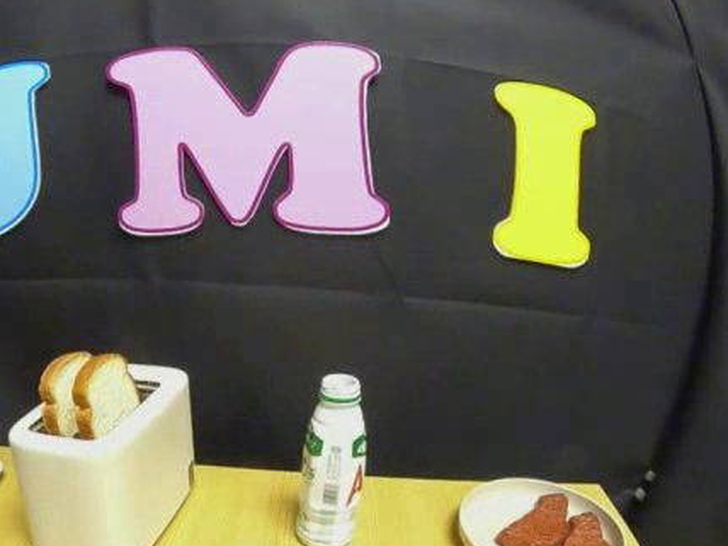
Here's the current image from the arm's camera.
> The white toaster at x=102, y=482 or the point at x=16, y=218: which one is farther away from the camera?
The point at x=16, y=218.
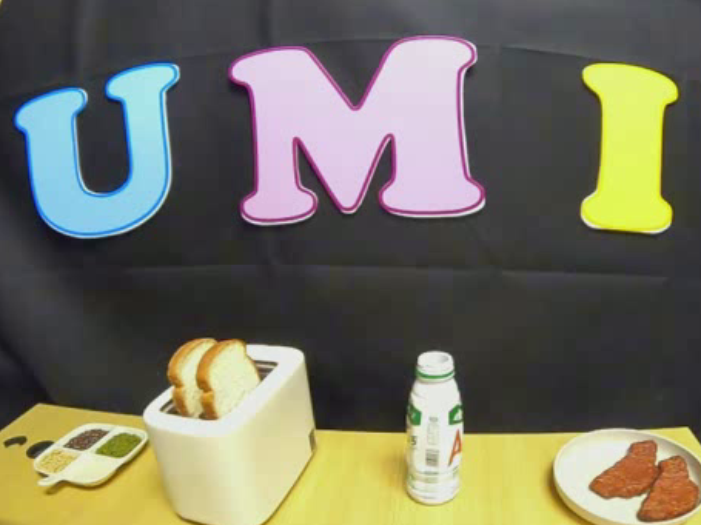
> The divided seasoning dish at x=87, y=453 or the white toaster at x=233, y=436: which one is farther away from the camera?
The divided seasoning dish.
